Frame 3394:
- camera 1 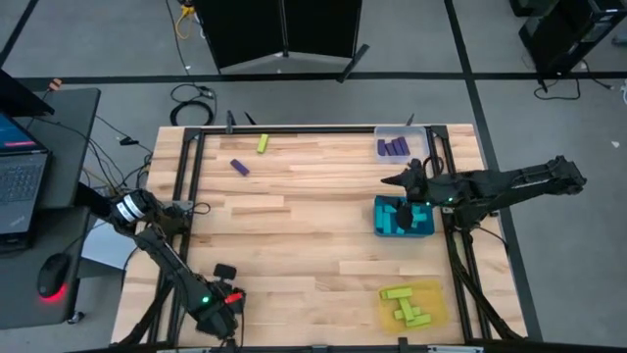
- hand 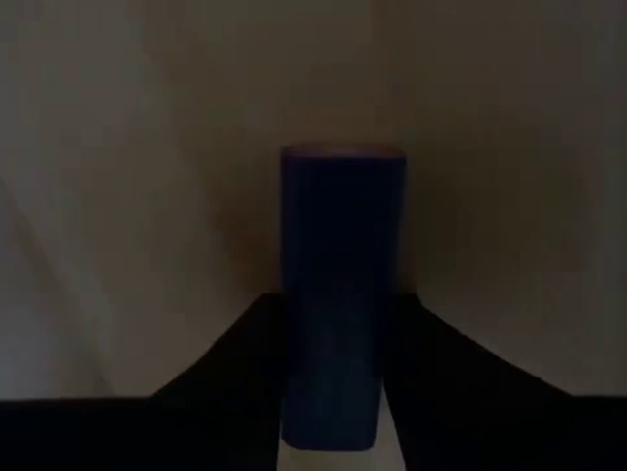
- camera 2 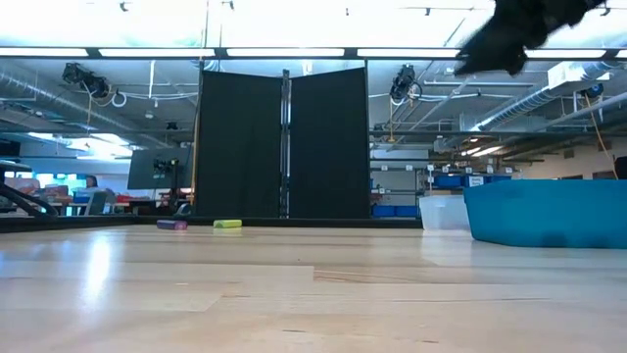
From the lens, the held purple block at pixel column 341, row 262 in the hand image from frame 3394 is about 91 mm away.
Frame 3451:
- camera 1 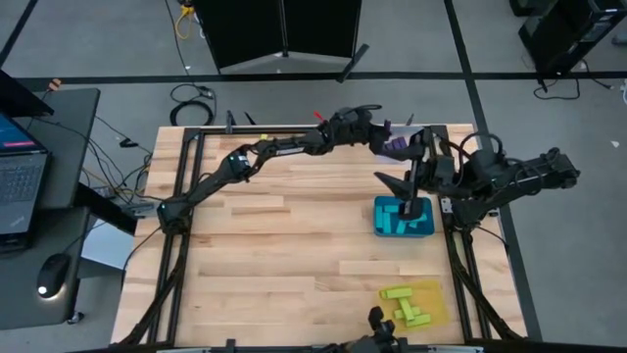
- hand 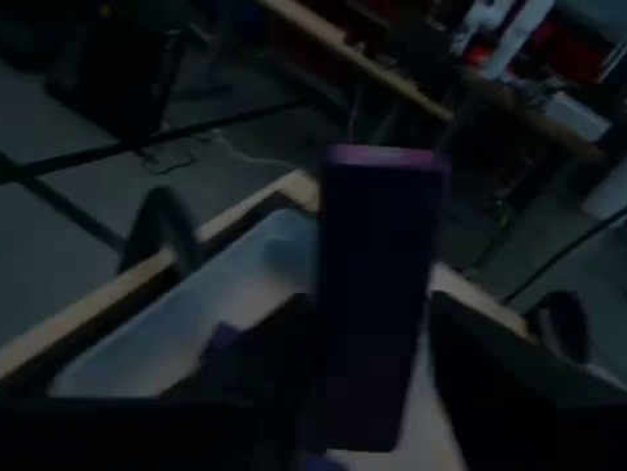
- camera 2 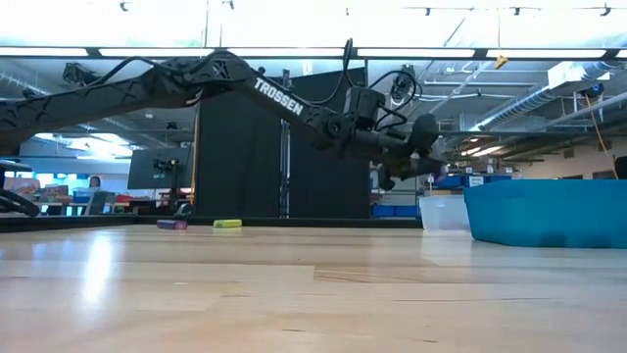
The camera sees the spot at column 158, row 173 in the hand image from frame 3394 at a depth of 94 mm.
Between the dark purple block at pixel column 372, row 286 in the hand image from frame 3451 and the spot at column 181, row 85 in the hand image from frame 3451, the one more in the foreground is the dark purple block at pixel column 372, row 286 in the hand image from frame 3451.
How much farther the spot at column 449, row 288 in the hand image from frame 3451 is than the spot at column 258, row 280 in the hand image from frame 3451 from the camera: 131 mm.
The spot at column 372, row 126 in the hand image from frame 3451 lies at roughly 2660 mm from the camera.
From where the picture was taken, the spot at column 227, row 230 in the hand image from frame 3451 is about 314 mm away.
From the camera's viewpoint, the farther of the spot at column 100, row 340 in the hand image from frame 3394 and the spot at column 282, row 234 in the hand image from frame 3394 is the spot at column 100, row 340 in the hand image from frame 3394.
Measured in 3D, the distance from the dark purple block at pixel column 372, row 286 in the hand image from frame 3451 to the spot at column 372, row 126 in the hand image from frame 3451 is 2687 mm.
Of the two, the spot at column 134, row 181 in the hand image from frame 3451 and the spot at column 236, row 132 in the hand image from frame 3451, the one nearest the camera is the spot at column 134, row 181 in the hand image from frame 3451.
